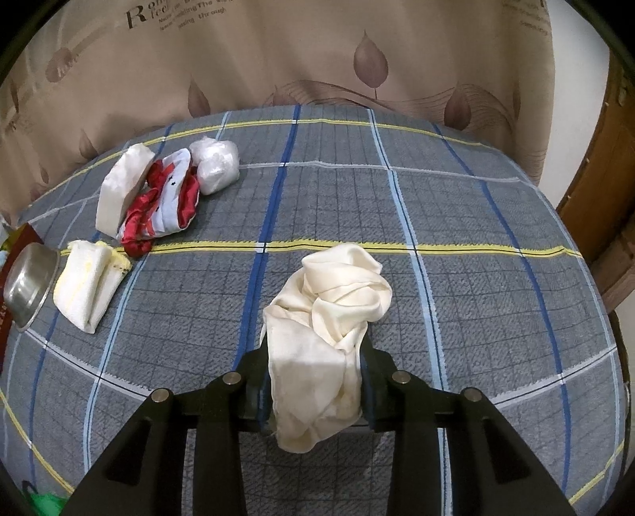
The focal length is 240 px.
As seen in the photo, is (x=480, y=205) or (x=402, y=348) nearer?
(x=402, y=348)

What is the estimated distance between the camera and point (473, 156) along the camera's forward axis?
0.822ft

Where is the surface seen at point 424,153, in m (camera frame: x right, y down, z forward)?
(0.129, -0.139, 0.247)

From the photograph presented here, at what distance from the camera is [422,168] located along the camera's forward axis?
225 millimetres

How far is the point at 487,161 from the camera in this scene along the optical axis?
0.244 meters

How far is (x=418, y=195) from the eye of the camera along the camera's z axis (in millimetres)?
197

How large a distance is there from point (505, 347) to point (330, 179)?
0.194 metres

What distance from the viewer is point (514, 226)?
0.172 metres

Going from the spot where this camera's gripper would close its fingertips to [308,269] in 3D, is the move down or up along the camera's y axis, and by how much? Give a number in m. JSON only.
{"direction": "up", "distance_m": 0.036}

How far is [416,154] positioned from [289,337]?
0.833ft

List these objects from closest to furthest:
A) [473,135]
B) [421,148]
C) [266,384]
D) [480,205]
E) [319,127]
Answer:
[266,384] < [480,205] < [421,148] < [319,127] < [473,135]

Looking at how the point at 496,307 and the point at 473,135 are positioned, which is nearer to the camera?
the point at 496,307

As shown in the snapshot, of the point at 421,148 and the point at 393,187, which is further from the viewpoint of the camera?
the point at 421,148

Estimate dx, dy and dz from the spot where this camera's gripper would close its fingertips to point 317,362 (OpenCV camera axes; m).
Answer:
(-0.001, -0.002, -0.041)

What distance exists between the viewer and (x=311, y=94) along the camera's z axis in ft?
0.985

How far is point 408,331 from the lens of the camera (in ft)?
0.414

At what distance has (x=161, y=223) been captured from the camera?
0.158 metres

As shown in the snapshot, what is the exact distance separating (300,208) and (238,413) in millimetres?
155

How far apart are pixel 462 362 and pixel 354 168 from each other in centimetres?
19.2

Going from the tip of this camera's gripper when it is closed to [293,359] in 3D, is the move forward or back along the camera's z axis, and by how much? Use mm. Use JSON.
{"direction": "back", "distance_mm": 42}

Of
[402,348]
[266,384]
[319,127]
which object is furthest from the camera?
[319,127]

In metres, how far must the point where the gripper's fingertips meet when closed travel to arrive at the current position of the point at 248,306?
0.044

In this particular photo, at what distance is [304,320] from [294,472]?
7.5 cm

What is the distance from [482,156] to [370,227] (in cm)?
23.8

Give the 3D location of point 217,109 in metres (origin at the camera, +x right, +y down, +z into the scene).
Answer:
(-0.155, -0.252, 0.301)

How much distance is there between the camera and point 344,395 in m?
0.085

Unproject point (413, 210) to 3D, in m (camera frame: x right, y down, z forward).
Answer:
(0.079, -0.048, 0.185)
